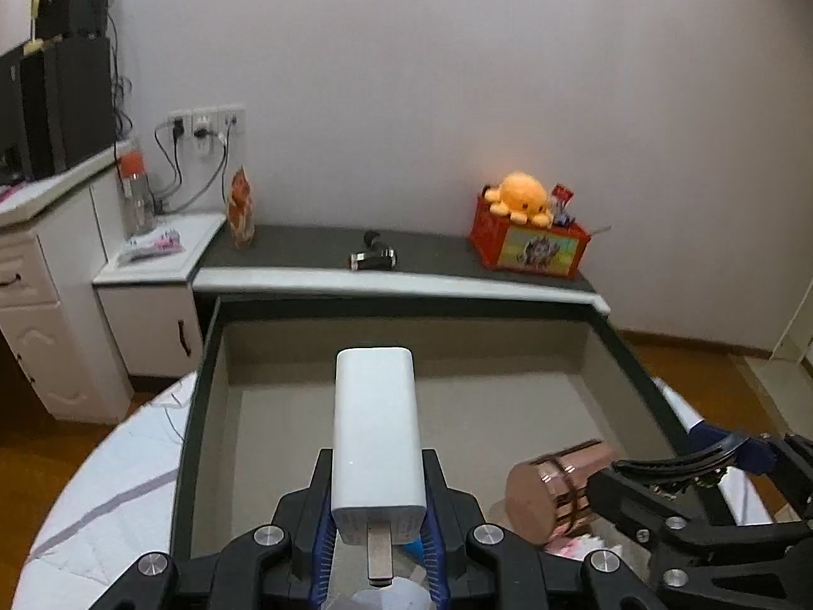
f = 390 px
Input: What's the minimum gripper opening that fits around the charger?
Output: 2.2 cm or so.
